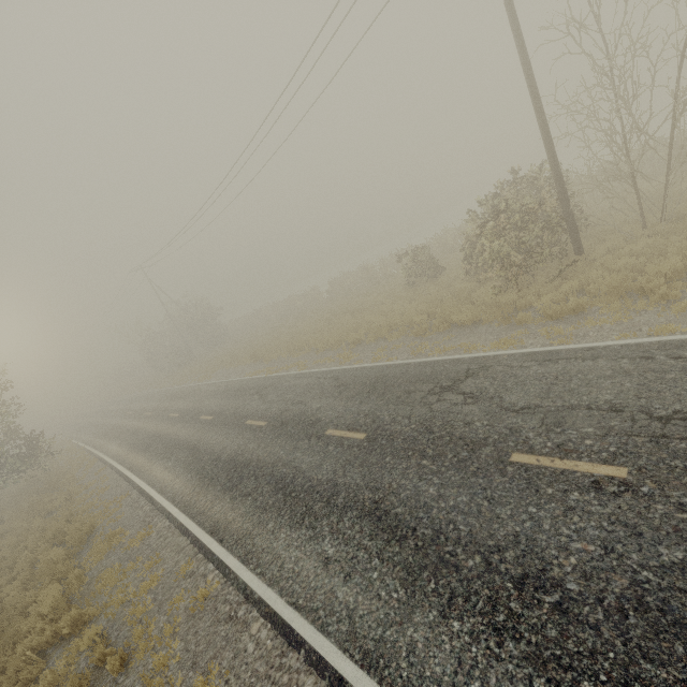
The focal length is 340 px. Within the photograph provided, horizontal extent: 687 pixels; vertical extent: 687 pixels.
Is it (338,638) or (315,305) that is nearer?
(338,638)

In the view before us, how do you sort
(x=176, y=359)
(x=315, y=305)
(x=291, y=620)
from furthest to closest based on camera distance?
(x=176, y=359), (x=315, y=305), (x=291, y=620)

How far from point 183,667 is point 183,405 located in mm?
17369

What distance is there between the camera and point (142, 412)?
83.9 ft

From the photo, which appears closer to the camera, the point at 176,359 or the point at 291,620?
the point at 291,620

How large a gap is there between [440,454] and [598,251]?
9634 mm

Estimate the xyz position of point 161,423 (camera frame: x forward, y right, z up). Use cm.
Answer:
(1962, -1040, -457)

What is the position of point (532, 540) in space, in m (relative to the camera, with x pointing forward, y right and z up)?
(4.36, 2.40, -2.50)

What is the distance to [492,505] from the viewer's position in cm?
506

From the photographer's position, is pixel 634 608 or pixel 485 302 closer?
pixel 634 608

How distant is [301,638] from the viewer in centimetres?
483

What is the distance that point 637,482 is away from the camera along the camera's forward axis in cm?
435

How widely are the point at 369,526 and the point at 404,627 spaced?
65.9 inches

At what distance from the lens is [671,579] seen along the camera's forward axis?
11.2 feet

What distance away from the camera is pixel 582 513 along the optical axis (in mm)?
4348

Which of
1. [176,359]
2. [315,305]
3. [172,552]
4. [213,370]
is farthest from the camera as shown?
[176,359]

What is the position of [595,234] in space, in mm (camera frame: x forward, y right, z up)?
(13578, 9950, 4307)

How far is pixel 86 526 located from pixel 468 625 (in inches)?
516

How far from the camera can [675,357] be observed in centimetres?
594

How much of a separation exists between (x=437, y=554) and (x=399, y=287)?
18.1 m

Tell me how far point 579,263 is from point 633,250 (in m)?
1.40

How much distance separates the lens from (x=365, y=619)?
4.57 meters
